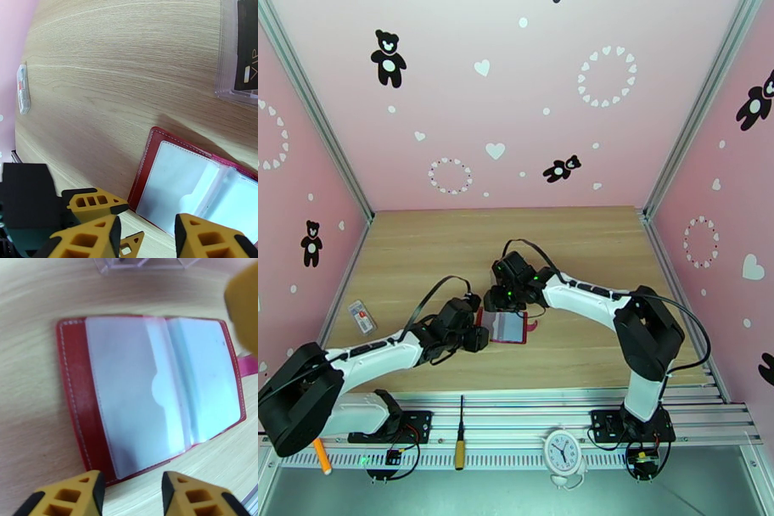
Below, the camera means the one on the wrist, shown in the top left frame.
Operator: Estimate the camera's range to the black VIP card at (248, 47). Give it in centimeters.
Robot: 7.9 centimeters
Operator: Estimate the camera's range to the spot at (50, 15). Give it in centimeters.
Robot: 29.2 centimeters
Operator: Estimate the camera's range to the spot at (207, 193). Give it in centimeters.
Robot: 13.5 centimeters
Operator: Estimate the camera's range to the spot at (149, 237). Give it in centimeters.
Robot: 19.1 centimeters
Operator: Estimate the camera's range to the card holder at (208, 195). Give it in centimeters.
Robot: 13.5 centimeters
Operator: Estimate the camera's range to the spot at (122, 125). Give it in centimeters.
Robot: 19.6 centimeters
